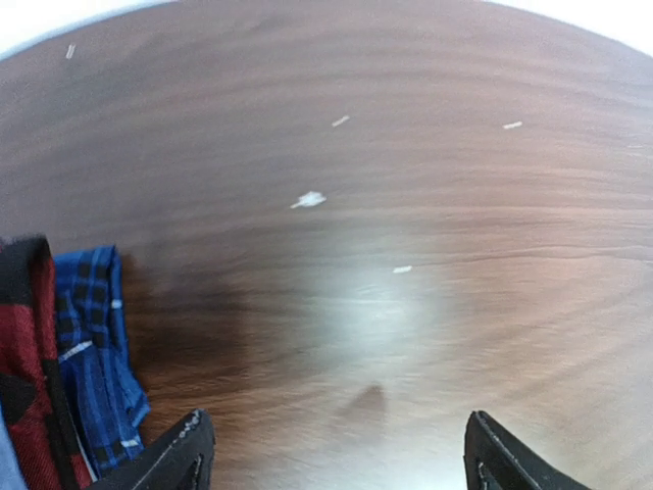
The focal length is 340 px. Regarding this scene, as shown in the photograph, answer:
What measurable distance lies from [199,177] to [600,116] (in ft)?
0.952

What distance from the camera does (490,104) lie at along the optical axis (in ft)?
0.610

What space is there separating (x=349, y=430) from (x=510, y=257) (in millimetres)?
121

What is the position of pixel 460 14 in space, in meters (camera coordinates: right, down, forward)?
(0.094, -0.179, 0.202)

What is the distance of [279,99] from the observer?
0.170m

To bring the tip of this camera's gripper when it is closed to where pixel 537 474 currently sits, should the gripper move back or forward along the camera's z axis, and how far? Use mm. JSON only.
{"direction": "back", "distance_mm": 38}

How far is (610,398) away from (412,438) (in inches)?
5.65

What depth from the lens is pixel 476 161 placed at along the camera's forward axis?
17.6cm

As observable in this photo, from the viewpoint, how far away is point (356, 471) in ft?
0.461

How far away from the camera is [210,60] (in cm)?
17.1

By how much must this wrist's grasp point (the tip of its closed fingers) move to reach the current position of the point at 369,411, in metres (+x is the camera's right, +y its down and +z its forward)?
(0.015, 0.019, 0.054)

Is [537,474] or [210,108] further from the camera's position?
[210,108]

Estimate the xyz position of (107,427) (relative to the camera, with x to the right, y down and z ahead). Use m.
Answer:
(-0.093, 0.070, 0.107)

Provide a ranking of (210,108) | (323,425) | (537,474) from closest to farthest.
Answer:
(537,474) < (323,425) < (210,108)

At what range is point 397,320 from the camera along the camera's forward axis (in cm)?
15.6

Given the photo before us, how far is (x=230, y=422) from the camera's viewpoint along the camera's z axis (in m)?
0.139

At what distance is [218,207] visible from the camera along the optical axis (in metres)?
0.156

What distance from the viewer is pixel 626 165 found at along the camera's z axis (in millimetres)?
196

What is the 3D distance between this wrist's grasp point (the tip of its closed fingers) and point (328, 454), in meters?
0.062

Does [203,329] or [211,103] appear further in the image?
[211,103]

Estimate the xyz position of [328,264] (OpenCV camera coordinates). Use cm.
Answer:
(-0.3, 0.4, 15.7)

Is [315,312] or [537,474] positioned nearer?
[537,474]

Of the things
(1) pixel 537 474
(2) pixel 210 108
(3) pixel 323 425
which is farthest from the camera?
(2) pixel 210 108

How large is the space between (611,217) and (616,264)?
0.033 metres

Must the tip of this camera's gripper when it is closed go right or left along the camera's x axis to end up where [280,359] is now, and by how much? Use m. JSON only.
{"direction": "left", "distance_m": 0.025}

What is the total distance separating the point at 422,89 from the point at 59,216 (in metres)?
0.219

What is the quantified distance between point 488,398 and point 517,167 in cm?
13.1
